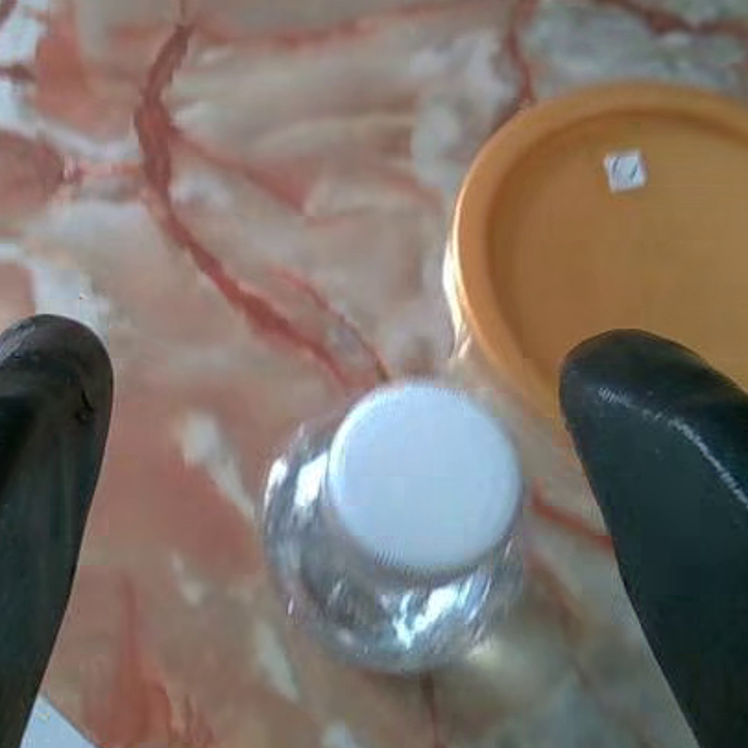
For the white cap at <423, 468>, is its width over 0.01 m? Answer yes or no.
Yes.
